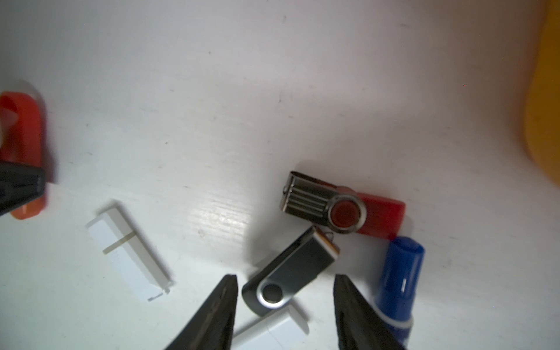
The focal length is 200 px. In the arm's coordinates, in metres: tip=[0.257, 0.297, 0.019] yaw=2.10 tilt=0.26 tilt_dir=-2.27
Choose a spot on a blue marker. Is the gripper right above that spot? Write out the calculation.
Blue marker: pixel (395, 294)
Spot straight below the gripper: (281, 277)
Offset right in the image ≈ 0.055 m
Offset up in the image ≈ -0.002 m
Image right, in the arm's axes = (cos(yaw), sin(yaw)) = (cos(2.10), sin(2.10)) = (-0.505, 0.863)
Image up, in the arm's axes = (-sin(yaw), cos(yaw)) = (-0.863, -0.505)
Move = offset right × image right + offset up × image up = 0.055 × (-0.505, 0.863) + (-0.002) × (-0.863, -0.505) = (-0.026, 0.048) m
Target = tip + move = (0.257, 0.297) + (-0.026, 0.048) = (0.231, 0.345) m
Distance to move = √((-0.026)² + 0.048²) = 0.055 m
Lined up (within 0.02 m)? 0.055 ≥ 0.02, so no
